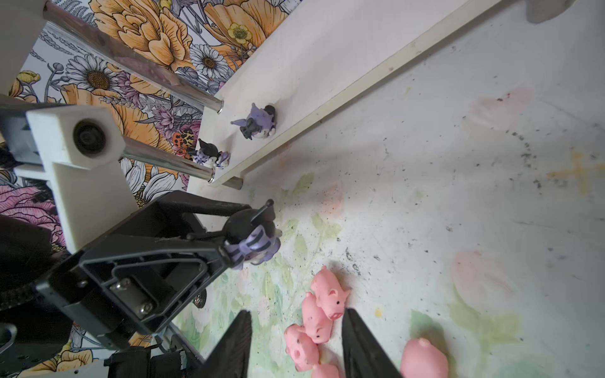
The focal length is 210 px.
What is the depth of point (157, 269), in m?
0.147
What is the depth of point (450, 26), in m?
0.161
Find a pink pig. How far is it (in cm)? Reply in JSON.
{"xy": [331, 294], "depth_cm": 21.8}
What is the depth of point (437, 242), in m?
0.185
